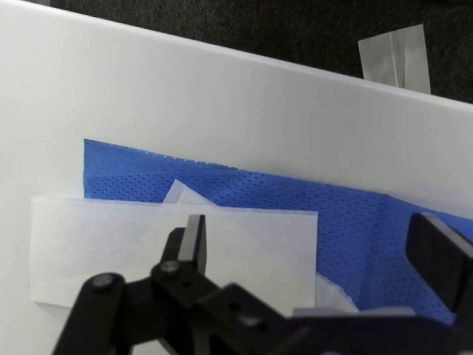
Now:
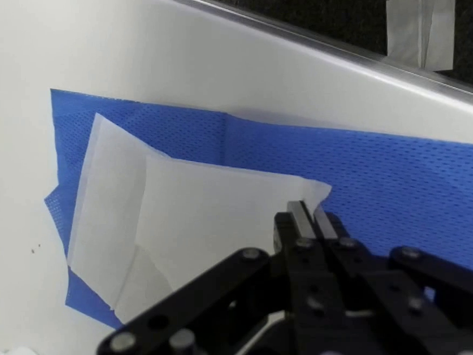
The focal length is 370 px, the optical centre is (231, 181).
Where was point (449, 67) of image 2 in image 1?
hidden
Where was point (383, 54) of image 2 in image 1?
hidden
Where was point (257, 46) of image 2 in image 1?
[359, 98]
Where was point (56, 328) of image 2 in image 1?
out of view
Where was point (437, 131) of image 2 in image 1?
out of view
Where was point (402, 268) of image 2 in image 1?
on the gripper
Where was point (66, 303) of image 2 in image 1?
out of view
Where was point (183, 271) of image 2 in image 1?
out of view
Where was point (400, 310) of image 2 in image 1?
on the gripper
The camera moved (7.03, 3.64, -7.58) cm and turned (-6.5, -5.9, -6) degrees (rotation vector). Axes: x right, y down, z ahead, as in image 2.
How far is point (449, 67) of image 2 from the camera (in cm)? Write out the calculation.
Match in image 1: hidden, so can't triangulate
Estimated depth: about 94.9 cm
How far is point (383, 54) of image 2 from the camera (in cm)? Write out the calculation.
Match in image 1: hidden, so can't triangulate
Estimated depth: about 101.4 cm
